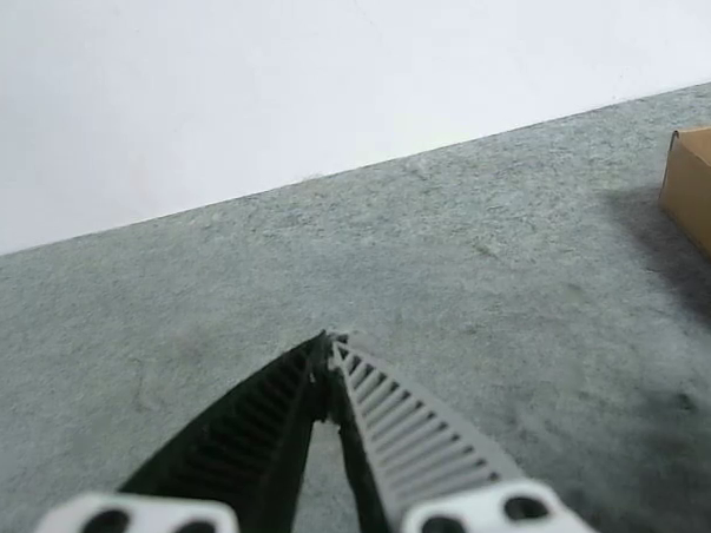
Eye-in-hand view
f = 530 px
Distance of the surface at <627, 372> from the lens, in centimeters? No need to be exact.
roughly 24 centimeters

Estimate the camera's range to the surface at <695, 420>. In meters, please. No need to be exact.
roughly 0.22 meters

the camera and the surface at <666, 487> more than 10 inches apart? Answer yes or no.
no

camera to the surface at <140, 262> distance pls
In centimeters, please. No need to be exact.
roughly 40 centimeters

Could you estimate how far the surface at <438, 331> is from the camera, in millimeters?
roughly 286 millimeters

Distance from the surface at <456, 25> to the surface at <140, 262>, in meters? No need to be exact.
roughly 0.30 meters

